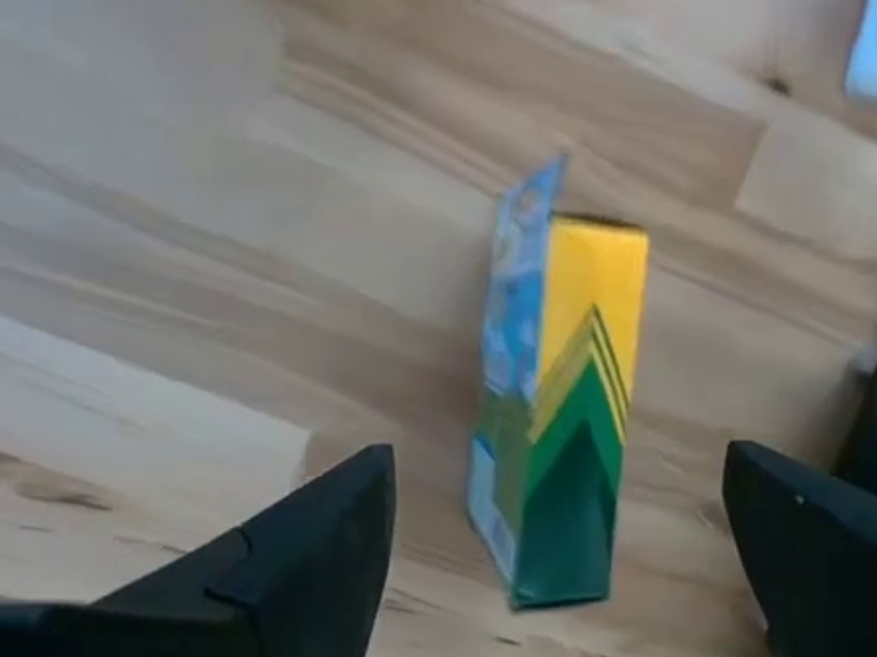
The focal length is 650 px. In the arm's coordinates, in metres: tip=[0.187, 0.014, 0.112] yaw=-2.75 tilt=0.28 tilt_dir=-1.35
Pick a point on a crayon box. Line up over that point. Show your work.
Crayon box: at (556, 441)
Where the gripper would land: (542, 418)
Gap right in the picture: about 0.004 m
Gap up in the picture: about -0.006 m
Picture right, in the arm's axes = (cos(yaw), sin(yaw)) = (cos(-2.75), sin(-2.75)) = (-0.924, -0.382)
Picture up, in the arm's axes = (-sin(yaw), cos(yaw)) = (0.382, -0.924)
Move = gap right * picture right + gap up * picture up = 0.004 * (-0.924, -0.382) + (-0.006) * (0.382, -0.924) = (-0.006, 0.004) m
New position = tip + move = (0.187, 0.014) + (-0.006, 0.004) = (0.181, 0.018) m
Distance to move = sqrt((-0.006)^2 + 0.004^2) = 0.007 m
Lined up already (within 0.02 m)? 0.007 < 0.02, so yes
